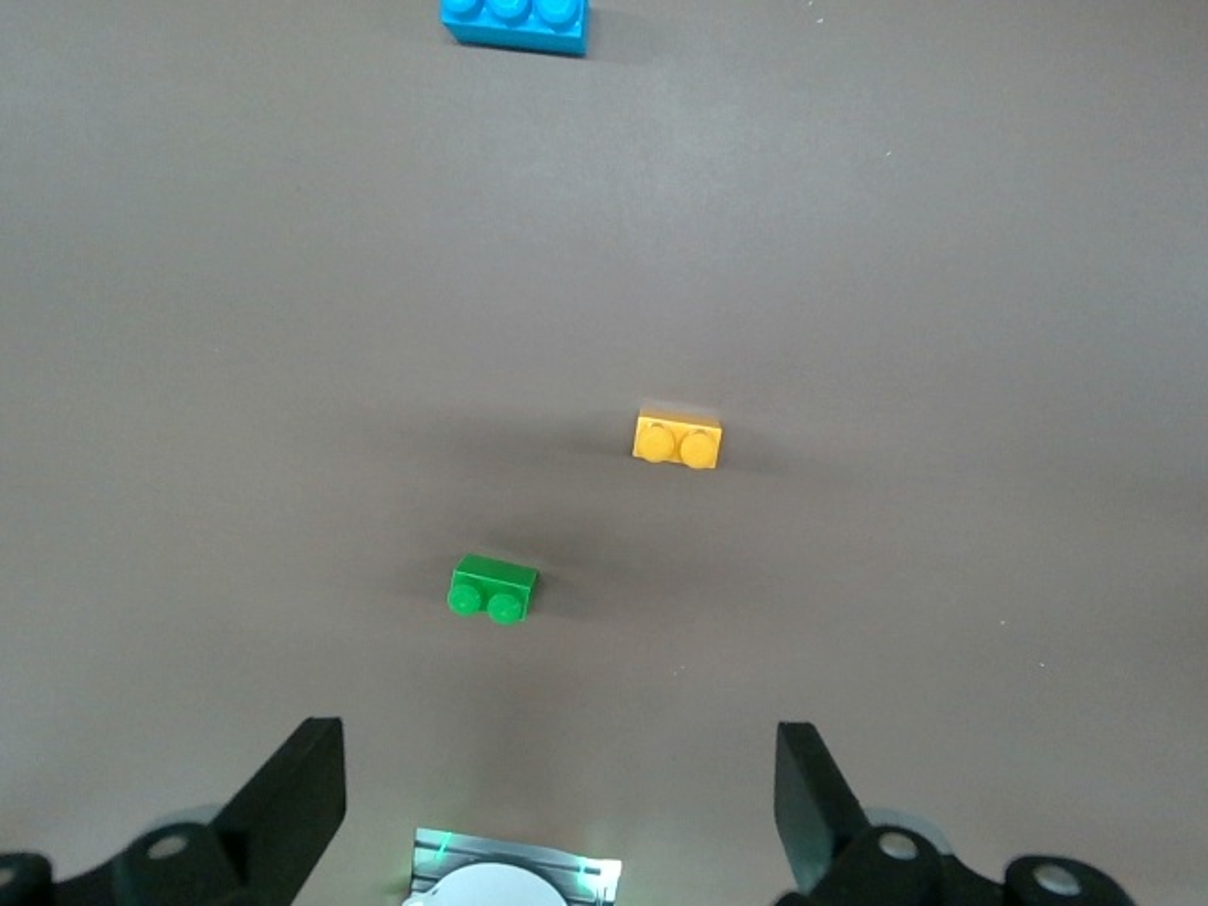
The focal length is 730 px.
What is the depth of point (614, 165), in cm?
53.1
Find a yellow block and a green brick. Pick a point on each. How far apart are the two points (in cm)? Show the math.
Yellow block: at (665, 438), depth ≈ 54.2 cm
Green brick: at (497, 586), depth ≈ 58.6 cm
Gap across the image ≈ 17.5 cm
Depth gap = 58.6 − 54.2 = 4.4 cm
Distance = √(gap across the image² + depth gap²) = √(17.5² + 4.4²) = 18.0 cm
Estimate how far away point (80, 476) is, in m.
0.622
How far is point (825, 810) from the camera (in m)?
0.116
